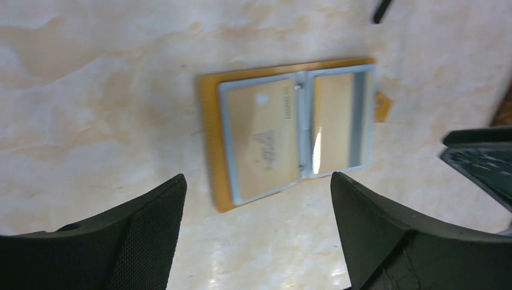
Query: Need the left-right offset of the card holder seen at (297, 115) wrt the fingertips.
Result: Right by 0.030 m
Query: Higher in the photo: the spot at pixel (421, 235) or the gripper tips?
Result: The gripper tips
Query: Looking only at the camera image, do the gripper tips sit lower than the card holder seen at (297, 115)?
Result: Yes
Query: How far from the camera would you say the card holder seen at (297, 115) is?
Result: 0.208 m
